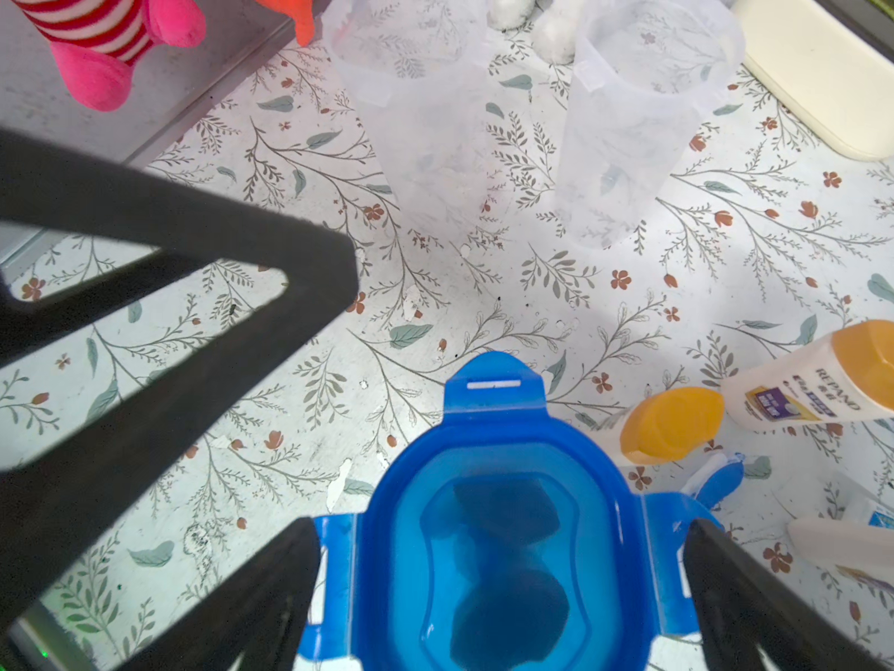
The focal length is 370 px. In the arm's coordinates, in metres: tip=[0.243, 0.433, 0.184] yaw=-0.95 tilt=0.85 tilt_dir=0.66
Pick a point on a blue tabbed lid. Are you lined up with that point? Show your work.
Blue tabbed lid: at (493, 419)
Where the gripper would land if it went straight down: (506, 536)
Gap right in the picture ≈ -0.004 m
Gap up in the picture ≈ 0.031 m
Picture right, in the arm's axes = (cos(yaw), sin(yaw)) = (cos(-0.95), sin(-0.95)) = (0.582, -0.813)
Picture up, in the arm's axes = (-sin(yaw), cos(yaw)) = (0.813, 0.582)
Move = gap right * picture right + gap up * picture up = -0.004 * (0.582, -0.813) + 0.031 * (0.813, 0.582) = (0.023, 0.021) m
Target = tip + move = (0.243, 0.433) + (0.023, 0.021) = (0.266, 0.454) m
Length of the move = sqrt(0.023^2 + 0.021^2) = 0.031 m
Lined up (within 0.02 m)? 0.031 >= 0.02, so no
